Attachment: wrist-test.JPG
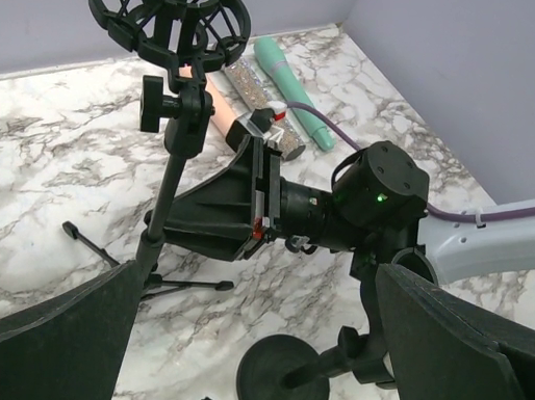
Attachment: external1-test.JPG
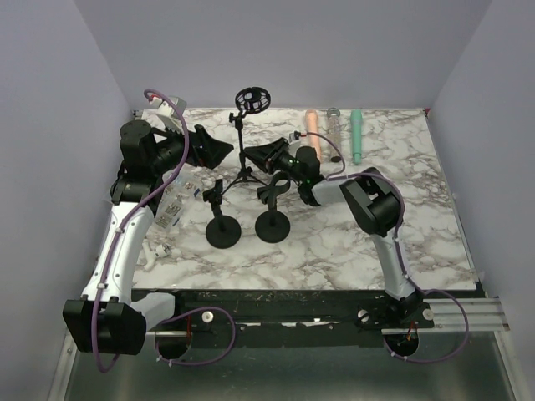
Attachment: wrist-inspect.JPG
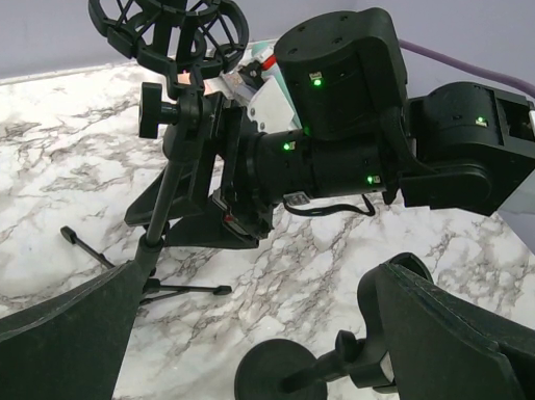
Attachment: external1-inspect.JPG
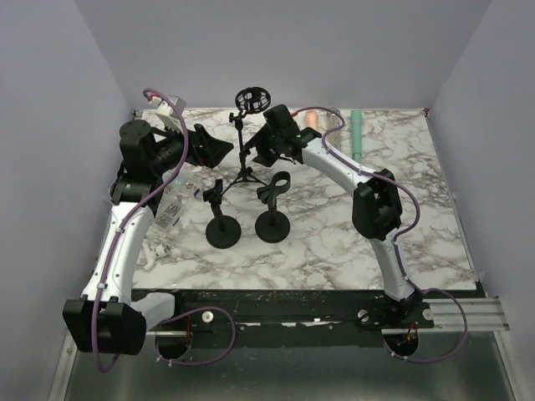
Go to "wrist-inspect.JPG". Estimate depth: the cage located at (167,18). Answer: 233 mm.
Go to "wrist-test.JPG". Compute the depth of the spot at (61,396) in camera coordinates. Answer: 92 mm.
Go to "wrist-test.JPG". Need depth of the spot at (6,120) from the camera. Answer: 506 mm.
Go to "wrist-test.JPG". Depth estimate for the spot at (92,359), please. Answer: 108 mm.
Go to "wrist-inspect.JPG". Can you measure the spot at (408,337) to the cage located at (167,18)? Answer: 209 mm.
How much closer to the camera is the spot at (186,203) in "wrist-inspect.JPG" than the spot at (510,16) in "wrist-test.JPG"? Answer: 419 mm.
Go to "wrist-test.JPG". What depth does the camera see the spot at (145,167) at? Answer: 541 mm.
